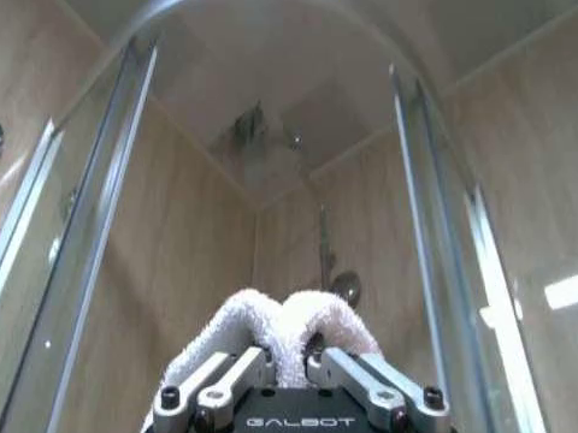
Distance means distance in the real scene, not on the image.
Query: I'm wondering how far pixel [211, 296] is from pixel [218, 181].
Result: About 37.5cm, straight-line.
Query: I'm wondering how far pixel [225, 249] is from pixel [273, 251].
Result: About 19.5cm, straight-line.
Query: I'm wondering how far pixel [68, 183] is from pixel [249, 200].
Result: About 78.9cm, straight-line.
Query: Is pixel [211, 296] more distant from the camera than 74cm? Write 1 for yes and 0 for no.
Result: 1
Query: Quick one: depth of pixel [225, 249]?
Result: It's about 142.1cm away.
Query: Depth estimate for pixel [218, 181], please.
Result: 151.8cm or so.
